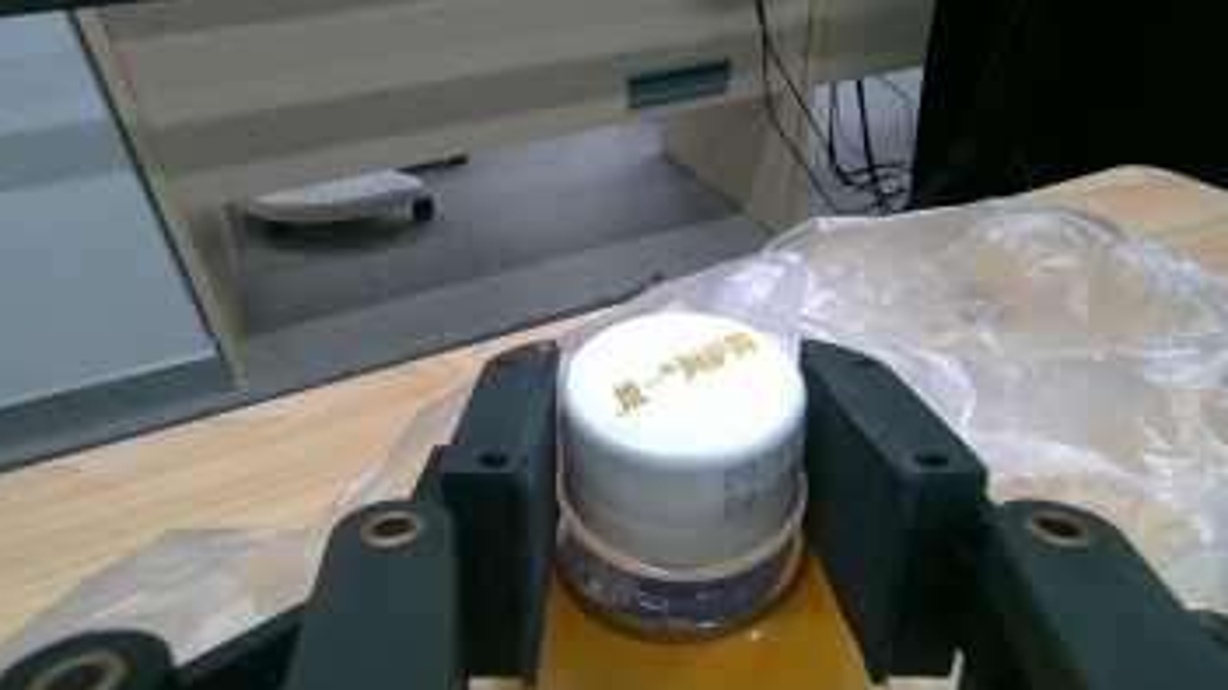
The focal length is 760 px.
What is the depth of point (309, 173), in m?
1.237
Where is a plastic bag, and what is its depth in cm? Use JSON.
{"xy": [1086, 352], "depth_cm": 18.2}
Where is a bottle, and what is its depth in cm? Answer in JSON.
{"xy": [704, 684], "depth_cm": 8.0}
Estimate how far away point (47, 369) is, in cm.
121.5
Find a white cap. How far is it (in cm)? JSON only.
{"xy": [683, 387], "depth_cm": 7.7}
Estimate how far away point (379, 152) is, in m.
1.264
